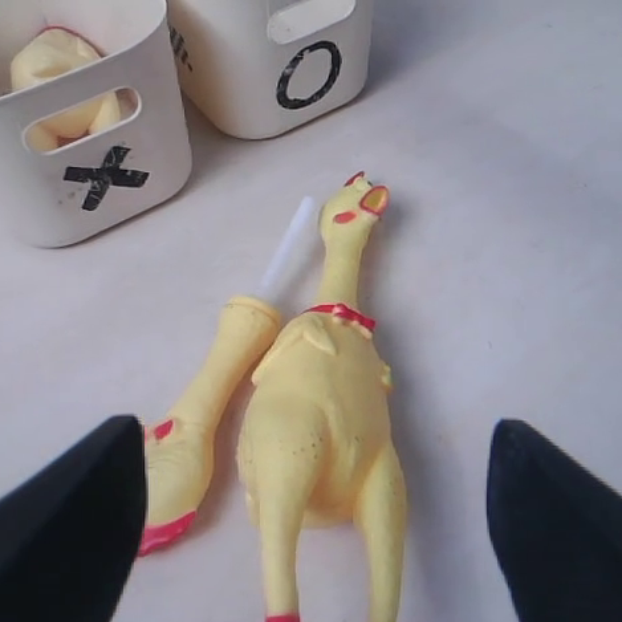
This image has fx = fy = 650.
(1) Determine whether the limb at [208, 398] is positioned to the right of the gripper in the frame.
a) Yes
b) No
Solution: b)
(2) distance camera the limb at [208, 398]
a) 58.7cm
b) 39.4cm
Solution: b)
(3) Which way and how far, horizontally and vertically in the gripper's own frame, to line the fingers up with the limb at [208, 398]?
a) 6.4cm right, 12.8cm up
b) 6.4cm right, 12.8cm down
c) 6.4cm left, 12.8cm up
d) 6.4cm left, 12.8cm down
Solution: d)
